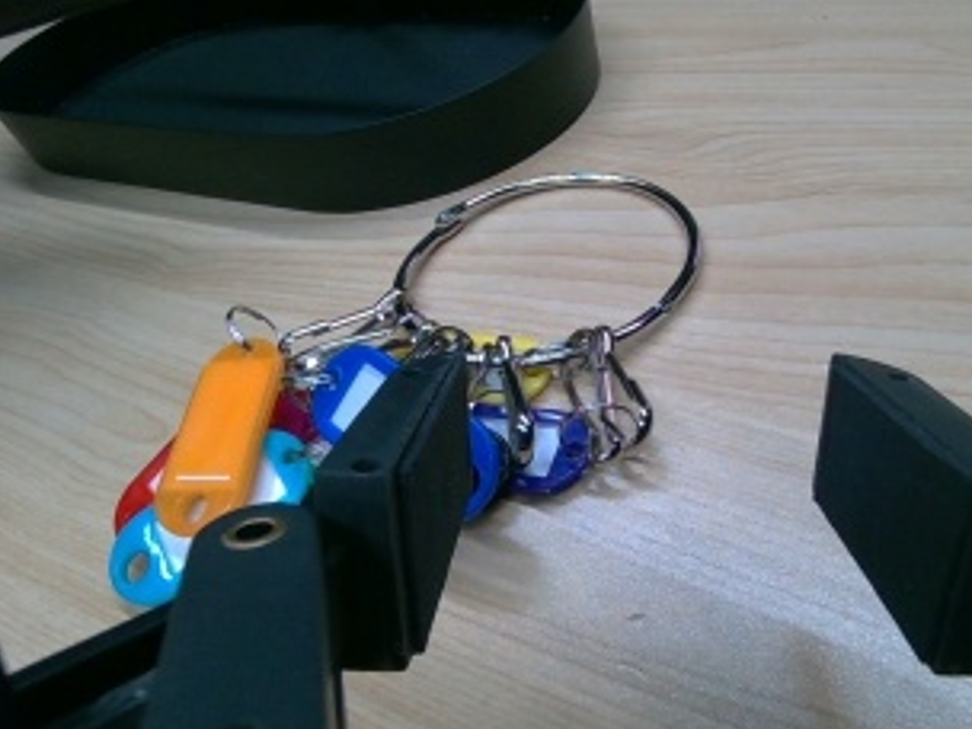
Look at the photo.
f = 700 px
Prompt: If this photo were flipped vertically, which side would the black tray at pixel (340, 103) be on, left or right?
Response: left

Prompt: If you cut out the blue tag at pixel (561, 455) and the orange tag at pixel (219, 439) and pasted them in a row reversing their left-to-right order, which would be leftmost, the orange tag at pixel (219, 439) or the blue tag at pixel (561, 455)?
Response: the blue tag

